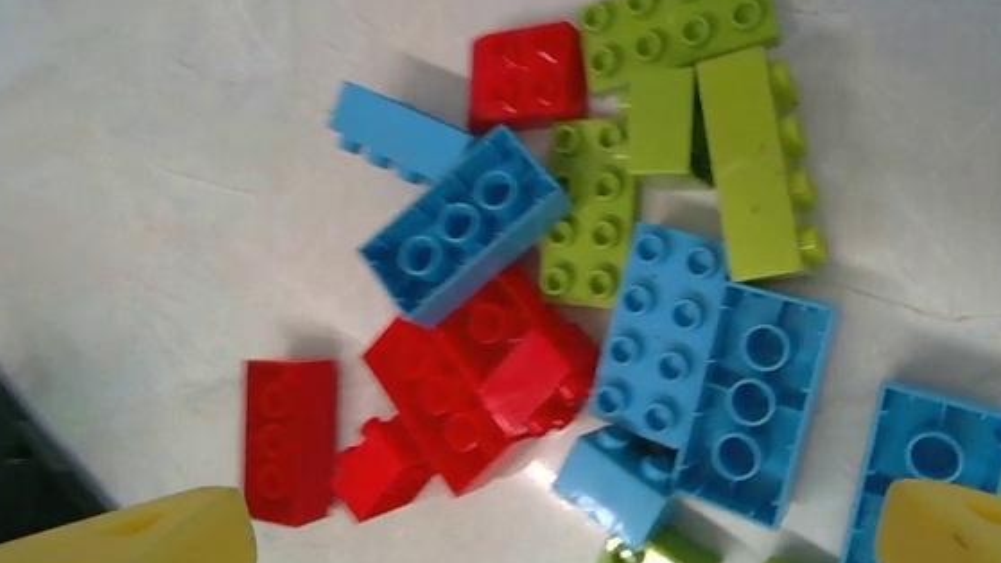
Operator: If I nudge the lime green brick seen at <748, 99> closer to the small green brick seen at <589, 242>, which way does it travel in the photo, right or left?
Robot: left
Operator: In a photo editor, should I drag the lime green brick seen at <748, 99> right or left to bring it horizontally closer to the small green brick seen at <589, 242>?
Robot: left
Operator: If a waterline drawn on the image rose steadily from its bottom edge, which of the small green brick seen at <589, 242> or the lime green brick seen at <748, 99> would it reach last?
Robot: the lime green brick
